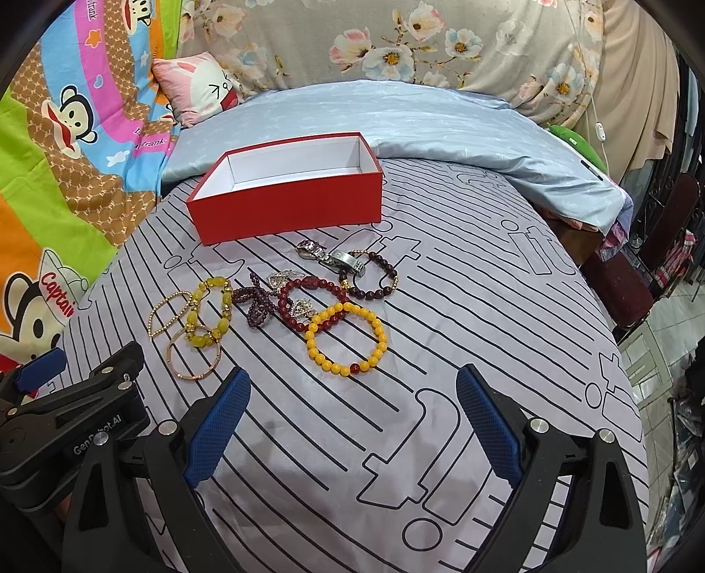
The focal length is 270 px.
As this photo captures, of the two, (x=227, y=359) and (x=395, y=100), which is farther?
(x=395, y=100)

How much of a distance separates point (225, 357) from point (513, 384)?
0.240 meters

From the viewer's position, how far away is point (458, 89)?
0.904 meters

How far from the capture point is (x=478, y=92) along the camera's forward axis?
2.884 ft

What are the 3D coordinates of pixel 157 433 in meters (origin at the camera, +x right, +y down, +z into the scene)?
(-0.062, 0.043, 0.061)

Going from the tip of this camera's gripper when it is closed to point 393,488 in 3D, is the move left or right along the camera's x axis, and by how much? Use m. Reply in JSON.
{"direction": "right", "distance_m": 0.024}

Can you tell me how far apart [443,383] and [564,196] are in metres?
0.542

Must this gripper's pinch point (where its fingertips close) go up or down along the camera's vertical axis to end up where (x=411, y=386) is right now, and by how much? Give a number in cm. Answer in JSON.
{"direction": "down", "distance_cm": 3.0}

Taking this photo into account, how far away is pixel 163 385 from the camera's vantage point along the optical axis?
18.9 centimetres

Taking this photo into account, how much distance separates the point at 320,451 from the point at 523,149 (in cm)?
73.2

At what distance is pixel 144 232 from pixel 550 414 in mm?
570

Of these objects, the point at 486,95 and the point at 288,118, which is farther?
the point at 486,95

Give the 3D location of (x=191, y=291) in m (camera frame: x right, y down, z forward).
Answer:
(-0.176, -0.006, 0.259)

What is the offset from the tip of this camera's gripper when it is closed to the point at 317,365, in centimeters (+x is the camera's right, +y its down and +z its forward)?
(-2.9, 1.7, 7.7)

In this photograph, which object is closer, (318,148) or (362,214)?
(362,214)

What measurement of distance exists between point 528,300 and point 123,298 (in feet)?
1.524

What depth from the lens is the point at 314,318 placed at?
8.71 inches

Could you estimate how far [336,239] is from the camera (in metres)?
0.302

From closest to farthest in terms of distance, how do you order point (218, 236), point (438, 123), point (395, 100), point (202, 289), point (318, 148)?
point (202, 289)
point (218, 236)
point (318, 148)
point (438, 123)
point (395, 100)

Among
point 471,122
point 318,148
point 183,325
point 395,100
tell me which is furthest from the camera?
point 395,100

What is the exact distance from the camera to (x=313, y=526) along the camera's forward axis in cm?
12.5

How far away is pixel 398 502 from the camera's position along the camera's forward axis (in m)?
0.136

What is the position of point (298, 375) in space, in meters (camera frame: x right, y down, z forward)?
(-0.042, 0.061, 0.201)

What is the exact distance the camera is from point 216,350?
21.5 centimetres

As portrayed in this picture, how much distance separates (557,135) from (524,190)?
693 mm

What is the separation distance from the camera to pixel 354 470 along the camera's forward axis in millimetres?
152

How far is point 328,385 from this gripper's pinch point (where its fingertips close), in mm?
75
